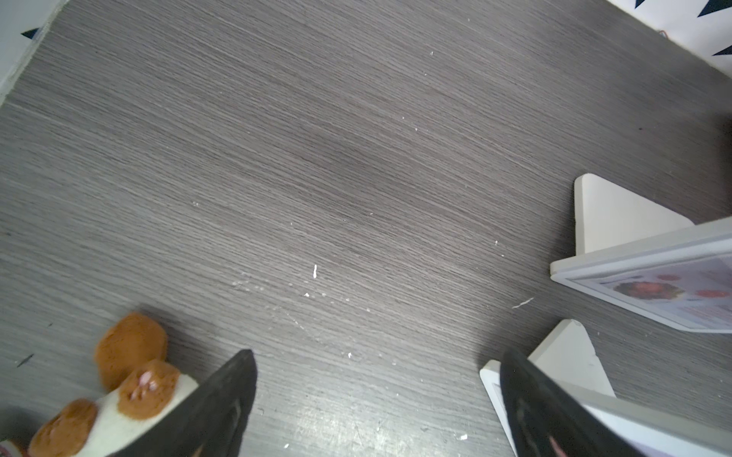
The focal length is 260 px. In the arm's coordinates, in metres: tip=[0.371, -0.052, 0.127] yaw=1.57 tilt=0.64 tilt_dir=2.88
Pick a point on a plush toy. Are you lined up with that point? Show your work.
Plush toy: pixel (92, 429)
Where the gripper would land if it went straight down: (346, 310)
Offset right in the image ≈ -0.140 m
Offset up in the image ≈ -0.049 m
Image right, in the arm's axes = (cos(yaw), sin(yaw)) = (cos(1.57), sin(1.57)) = (0.001, 1.000)
Image up, in the arm's axes = (-sin(yaw), cos(yaw)) = (-1.000, 0.001)
Move = offset right × image right + offset up × image up = -0.140 × (0.001, 1.000) + (-0.049) × (-1.000, 0.001) = (0.049, -0.140) m
New position = tip + move = (0.371, -0.052) + (0.049, -0.140) = (0.420, -0.192) m
Distance to move = √(0.049² + (-0.140)²) = 0.148 m
Lined up (within 0.02 m)? 0.148 ≥ 0.02, so no
